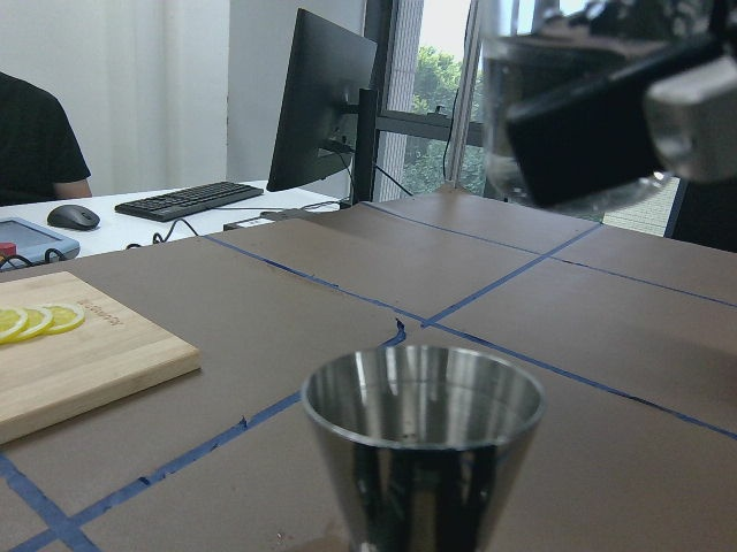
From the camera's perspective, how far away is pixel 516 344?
1.862ft

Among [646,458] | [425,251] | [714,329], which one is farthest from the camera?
[425,251]

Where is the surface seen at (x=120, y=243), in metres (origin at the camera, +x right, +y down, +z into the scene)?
(-0.493, -0.071, 1.060)

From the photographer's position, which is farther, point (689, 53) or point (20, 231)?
point (20, 231)

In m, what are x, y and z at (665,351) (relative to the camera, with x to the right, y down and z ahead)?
(0.328, 0.080, 0.593)

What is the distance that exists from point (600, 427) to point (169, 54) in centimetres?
256.2

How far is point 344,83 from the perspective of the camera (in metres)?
1.169

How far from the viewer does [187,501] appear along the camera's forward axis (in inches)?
12.35

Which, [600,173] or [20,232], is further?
[20,232]

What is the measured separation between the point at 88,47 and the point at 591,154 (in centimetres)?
289.1

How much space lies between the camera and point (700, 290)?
0.821 meters

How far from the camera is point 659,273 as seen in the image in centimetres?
88.6

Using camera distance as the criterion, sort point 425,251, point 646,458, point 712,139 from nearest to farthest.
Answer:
point 712,139
point 646,458
point 425,251

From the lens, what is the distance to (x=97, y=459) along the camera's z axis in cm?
33.8

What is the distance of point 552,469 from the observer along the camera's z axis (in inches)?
14.87

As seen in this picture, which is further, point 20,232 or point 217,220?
point 217,220

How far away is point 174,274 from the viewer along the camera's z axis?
649 millimetres

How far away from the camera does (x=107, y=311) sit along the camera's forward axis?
0.499 meters

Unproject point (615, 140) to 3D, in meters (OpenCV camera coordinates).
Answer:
(0.048, -0.027, 0.104)

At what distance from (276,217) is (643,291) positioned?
0.692 meters

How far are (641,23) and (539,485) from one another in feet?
0.994

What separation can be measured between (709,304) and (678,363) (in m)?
0.258

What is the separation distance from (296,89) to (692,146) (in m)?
0.932
